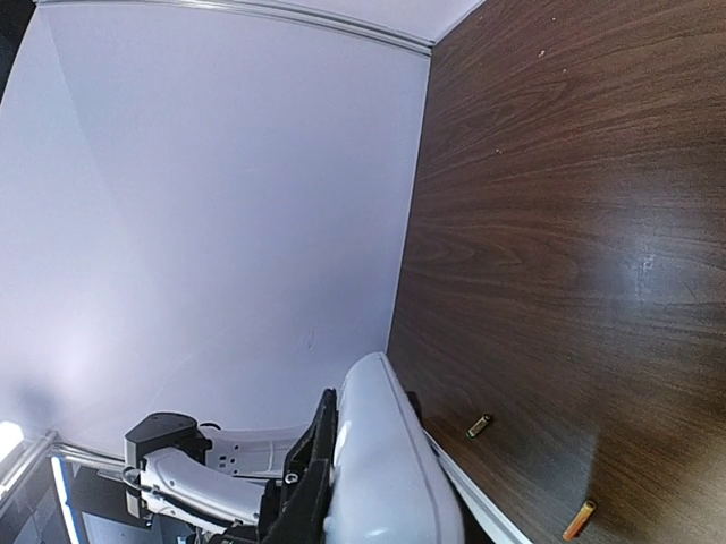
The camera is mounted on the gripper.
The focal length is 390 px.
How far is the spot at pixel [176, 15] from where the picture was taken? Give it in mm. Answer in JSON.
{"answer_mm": 620}
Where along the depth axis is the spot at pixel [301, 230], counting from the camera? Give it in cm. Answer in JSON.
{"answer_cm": 74.0}
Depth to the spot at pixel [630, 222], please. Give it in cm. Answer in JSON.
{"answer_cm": 26.3}
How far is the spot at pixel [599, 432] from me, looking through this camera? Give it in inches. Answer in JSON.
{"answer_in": 10.2}
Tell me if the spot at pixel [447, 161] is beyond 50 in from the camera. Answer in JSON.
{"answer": false}
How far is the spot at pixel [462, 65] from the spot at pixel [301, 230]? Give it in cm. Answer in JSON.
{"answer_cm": 42.9}
